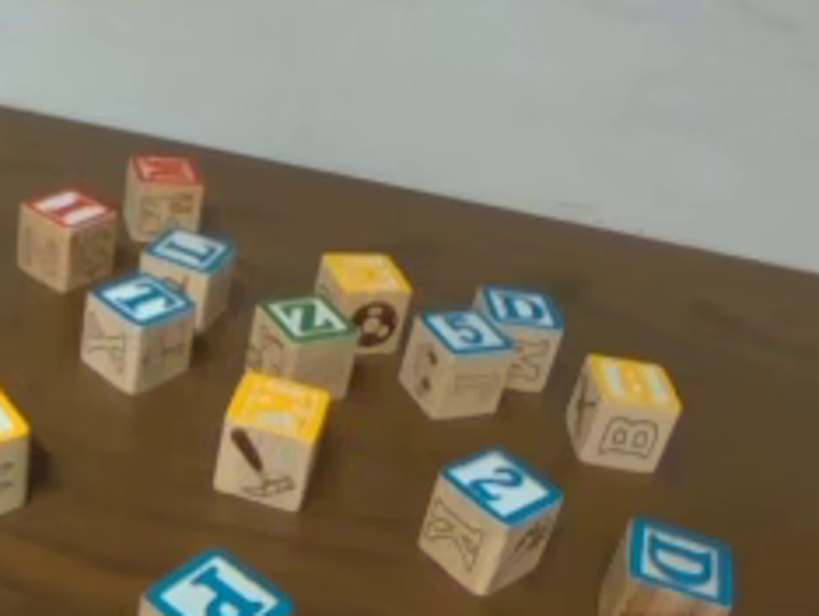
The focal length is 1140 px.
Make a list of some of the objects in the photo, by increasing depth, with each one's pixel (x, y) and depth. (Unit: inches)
- wooden alphabet block: [488, 519], 13.8 in
- wooden alphabet block: [271, 435], 14.4 in
- wooden alphabet block: [138, 327], 16.0 in
- wooden alphabet block: [309, 337], 16.4 in
- wooden alphabet block: [621, 411], 16.5 in
- wooden alphabet block: [453, 362], 16.9 in
- wooden alphabet block: [372, 292], 18.0 in
- wooden alphabet block: [64, 239], 18.2 in
- wooden alphabet block: [162, 194], 20.0 in

